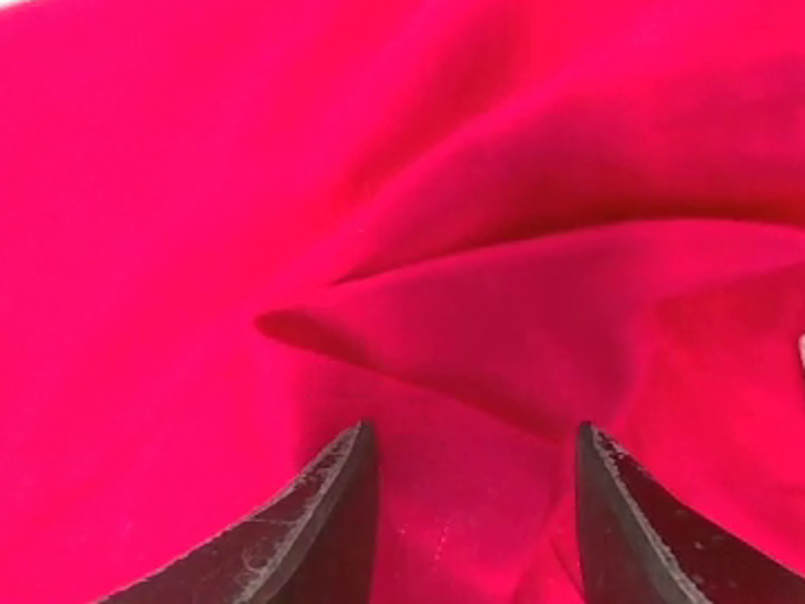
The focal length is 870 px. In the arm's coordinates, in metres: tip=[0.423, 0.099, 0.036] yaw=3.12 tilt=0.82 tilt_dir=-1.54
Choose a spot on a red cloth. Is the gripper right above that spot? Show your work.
Red cloth: pixel (498, 150)
Where the gripper would land: (480, 436)
Offset right in the picture: about 0.004 m
Offset up in the picture: about 0.051 m
Picture right, in the arm's axes = (cos(yaw), sin(yaw)) = (cos(3.12), sin(3.12)) = (-1.000, 0.022)
Picture up, in the arm's axes = (-sin(yaw), cos(yaw)) = (-0.022, -1.000)
Move = offset right * picture right + offset up * picture up = 0.004 * (-1.000, 0.022) + 0.051 * (-0.022, -1.000) = (-0.005, -0.051) m
Goal = tip + move = (0.423, 0.099) + (-0.005, -0.051) = (0.418, 0.048) m
Distance to move = sqrt((-0.005)^2 + (-0.051)^2) = 0.051 m
Lined up (within 0.02 m)? 0.051 >= 0.02, so no
